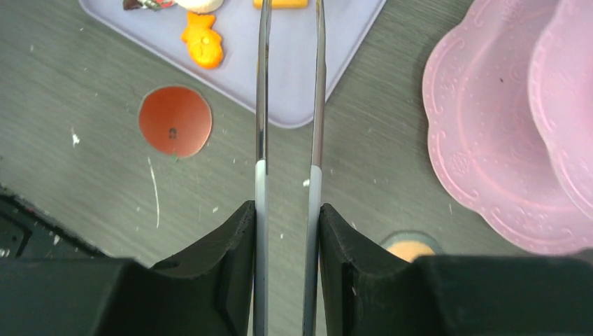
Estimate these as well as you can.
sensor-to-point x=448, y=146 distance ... 28 centimeters
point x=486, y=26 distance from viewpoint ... 27 centimeters
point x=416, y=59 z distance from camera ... 29 centimeters
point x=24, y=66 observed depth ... 36 centimeters
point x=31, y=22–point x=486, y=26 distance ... 50 centimeters
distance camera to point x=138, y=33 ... 33 centimeters
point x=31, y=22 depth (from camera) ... 36 centimeters
